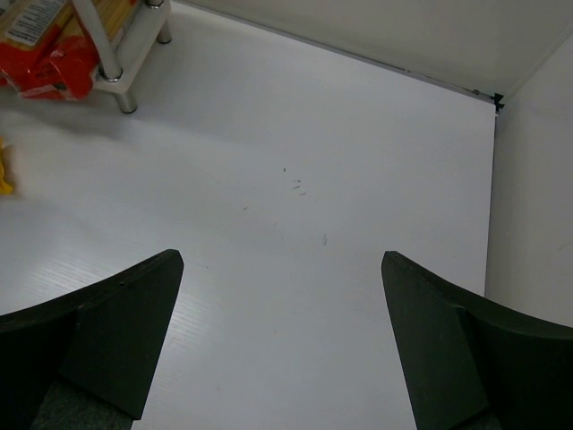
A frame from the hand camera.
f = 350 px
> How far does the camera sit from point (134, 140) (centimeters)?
52.0
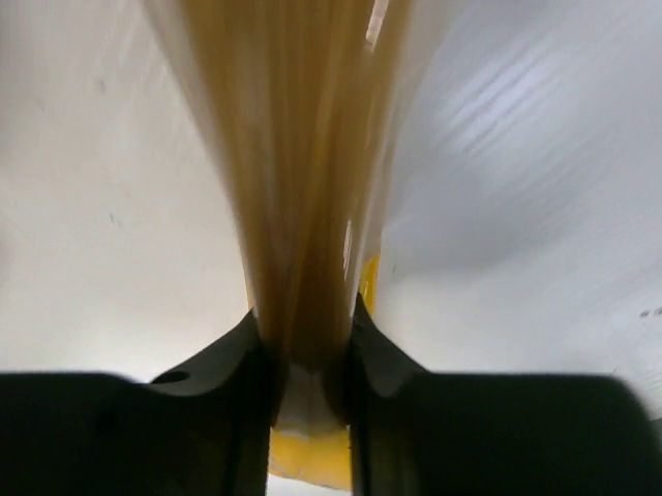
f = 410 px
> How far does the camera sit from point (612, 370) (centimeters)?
18.1
